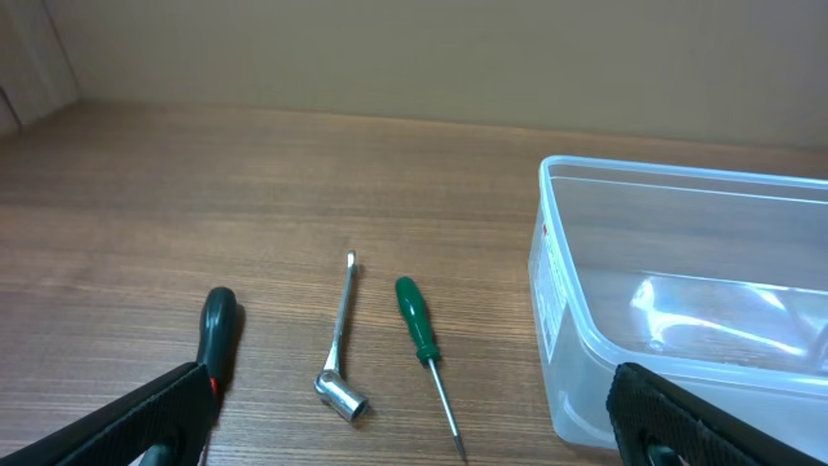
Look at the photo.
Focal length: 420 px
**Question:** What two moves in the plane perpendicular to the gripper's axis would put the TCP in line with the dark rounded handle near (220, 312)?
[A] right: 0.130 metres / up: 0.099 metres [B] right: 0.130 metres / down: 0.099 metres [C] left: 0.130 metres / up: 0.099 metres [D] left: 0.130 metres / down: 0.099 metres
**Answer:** D

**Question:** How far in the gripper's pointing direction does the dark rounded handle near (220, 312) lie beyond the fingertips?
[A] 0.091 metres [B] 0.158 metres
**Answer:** B

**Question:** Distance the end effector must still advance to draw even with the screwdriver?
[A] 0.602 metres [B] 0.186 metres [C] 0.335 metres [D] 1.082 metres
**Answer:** B

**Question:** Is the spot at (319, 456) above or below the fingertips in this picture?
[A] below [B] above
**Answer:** A

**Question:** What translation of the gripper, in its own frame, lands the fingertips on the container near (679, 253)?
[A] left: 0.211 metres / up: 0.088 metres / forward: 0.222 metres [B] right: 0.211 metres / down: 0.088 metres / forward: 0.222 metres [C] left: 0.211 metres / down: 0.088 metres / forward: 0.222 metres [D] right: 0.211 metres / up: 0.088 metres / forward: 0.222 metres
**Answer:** B

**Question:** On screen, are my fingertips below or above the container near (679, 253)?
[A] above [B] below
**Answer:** B

